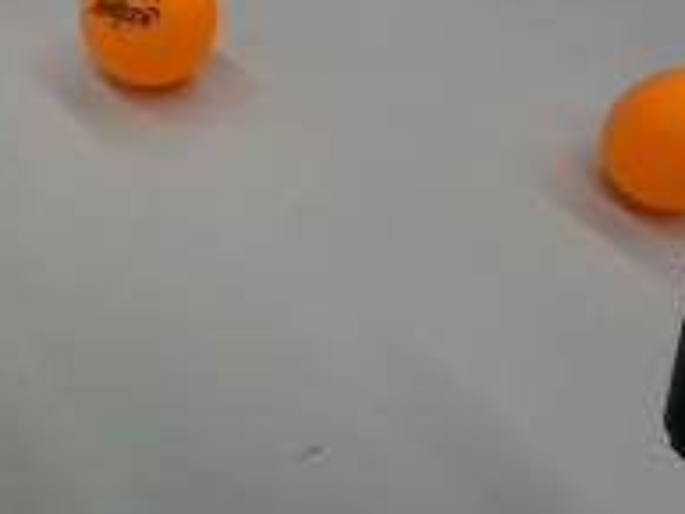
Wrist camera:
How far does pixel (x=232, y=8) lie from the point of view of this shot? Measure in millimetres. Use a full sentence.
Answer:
Pixel (x=232, y=8) sits 269 mm from the camera.
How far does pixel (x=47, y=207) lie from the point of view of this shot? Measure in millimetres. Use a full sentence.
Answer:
Pixel (x=47, y=207) sits 189 mm from the camera.
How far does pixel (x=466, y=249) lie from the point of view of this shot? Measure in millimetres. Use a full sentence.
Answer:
Pixel (x=466, y=249) sits 213 mm from the camera.
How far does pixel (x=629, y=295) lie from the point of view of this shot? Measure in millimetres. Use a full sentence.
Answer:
Pixel (x=629, y=295) sits 216 mm from the camera.
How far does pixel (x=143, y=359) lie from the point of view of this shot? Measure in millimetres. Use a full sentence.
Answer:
Pixel (x=143, y=359) sits 166 mm from the camera.
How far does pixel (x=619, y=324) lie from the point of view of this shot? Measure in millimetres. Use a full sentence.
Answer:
Pixel (x=619, y=324) sits 208 mm from the camera.
